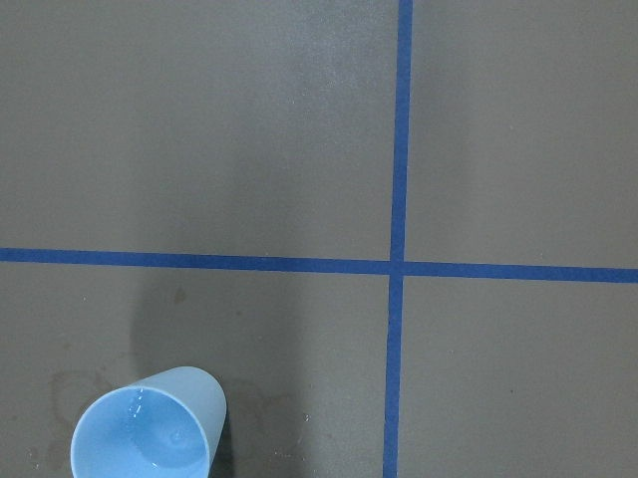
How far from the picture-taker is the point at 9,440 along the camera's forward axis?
336mm

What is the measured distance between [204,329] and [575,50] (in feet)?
1.079

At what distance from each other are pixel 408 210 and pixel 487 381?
0.435ft

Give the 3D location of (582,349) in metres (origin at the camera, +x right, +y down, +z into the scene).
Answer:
(0.183, 0.078, 0.320)

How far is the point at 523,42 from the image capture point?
32.4 centimetres

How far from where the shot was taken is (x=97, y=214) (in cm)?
33.5

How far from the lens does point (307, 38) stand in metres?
0.330

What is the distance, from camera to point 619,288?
319mm

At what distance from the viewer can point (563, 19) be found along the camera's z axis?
323 mm

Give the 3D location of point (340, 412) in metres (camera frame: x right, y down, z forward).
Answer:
(0.015, 0.125, 0.326)

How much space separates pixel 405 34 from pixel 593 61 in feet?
0.437

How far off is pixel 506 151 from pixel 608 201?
0.257ft

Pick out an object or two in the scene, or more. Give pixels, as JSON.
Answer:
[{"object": "water", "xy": [150, 439]}]

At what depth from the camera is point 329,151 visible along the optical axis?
0.329 meters

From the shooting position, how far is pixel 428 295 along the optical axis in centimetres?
32.4
